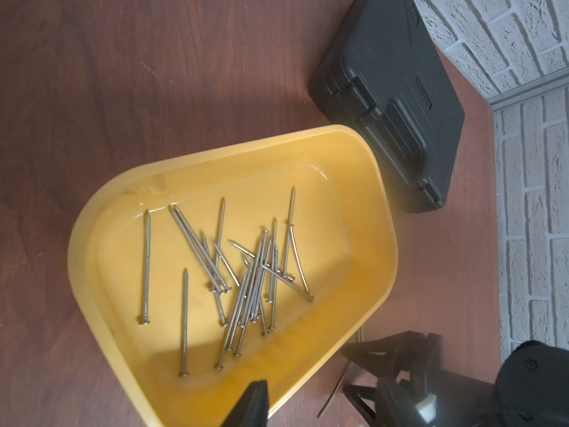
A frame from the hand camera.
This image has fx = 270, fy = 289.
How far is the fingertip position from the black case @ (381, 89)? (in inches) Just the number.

11.0

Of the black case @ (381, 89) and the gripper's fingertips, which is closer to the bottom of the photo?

the gripper's fingertips

